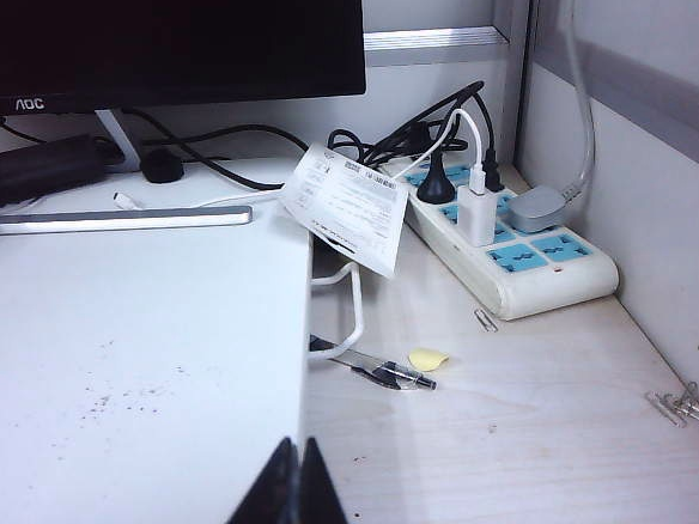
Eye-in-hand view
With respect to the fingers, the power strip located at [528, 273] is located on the right.
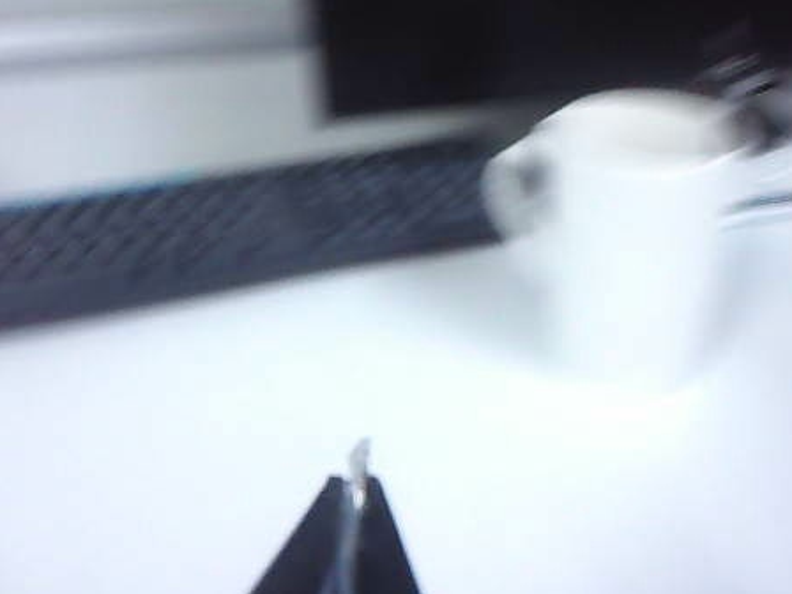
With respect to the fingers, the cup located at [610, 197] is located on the right.
